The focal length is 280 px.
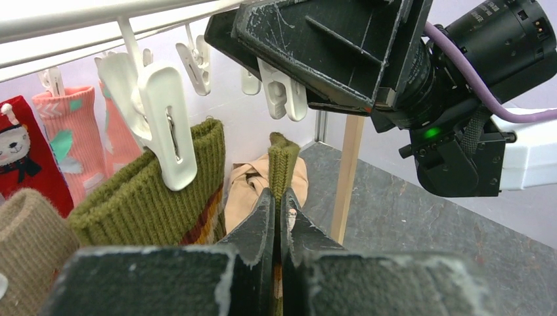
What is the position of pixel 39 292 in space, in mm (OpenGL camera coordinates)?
(-87, -48, -100)

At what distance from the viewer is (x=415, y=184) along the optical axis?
2.606 ft

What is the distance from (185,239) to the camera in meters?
0.14

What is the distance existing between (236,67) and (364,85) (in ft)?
1.81

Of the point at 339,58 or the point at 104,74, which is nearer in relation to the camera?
the point at 104,74

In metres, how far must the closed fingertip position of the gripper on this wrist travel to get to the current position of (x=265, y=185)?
0.56

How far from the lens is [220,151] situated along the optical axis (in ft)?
0.46

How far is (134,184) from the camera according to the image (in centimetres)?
10.4

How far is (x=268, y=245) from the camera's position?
0.264ft

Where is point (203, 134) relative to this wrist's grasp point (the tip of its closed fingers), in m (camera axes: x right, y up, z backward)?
(-0.035, 0.030, 0.018)

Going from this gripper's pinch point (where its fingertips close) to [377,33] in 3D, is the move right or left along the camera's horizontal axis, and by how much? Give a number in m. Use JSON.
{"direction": "right", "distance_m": 0.053}

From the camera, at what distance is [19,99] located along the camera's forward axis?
12.88 inches

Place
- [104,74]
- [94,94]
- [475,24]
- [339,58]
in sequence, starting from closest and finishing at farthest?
1. [104,74]
2. [339,58]
3. [475,24]
4. [94,94]

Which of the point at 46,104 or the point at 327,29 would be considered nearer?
the point at 327,29

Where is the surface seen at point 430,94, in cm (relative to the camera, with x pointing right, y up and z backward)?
(11.5, 5.0, -22.0)

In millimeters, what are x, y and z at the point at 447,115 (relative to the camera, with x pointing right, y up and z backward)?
(135, 35, -230)

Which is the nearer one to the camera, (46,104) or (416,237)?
(46,104)

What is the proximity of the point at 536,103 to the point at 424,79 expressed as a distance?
54.3 cm

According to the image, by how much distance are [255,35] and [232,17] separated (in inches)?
1.15

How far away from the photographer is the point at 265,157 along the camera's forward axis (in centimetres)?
81.2

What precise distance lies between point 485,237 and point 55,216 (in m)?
0.78

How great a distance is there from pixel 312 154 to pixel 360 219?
0.978ft

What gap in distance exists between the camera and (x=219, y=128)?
0.433 feet

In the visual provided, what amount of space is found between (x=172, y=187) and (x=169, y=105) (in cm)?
3.5

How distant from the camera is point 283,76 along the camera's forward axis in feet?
0.46

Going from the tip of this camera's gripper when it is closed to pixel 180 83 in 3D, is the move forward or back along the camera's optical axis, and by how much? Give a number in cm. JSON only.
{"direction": "back", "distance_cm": 4.9}

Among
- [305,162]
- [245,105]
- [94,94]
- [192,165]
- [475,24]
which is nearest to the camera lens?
[192,165]
